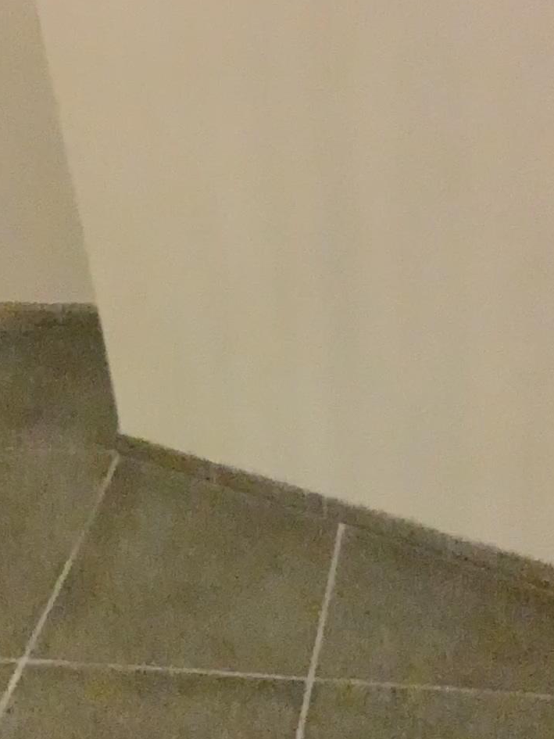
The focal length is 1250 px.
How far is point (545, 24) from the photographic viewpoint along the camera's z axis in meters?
1.98

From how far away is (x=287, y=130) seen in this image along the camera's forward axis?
2341 mm

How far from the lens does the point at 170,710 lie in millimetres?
2294

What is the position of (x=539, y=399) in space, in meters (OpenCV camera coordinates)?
(0.48, 0.06, 2.32)

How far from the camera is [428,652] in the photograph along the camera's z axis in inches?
93.4

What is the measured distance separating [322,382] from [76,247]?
126cm

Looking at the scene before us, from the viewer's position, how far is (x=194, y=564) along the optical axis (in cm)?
266

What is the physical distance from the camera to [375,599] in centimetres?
251

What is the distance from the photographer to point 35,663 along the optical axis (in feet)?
7.94

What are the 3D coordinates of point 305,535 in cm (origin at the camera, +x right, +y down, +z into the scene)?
(6, 36, 270)

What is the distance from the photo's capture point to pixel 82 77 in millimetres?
2571

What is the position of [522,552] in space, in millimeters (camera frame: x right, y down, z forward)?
(493, 368, 2514)

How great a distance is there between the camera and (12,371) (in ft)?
11.3
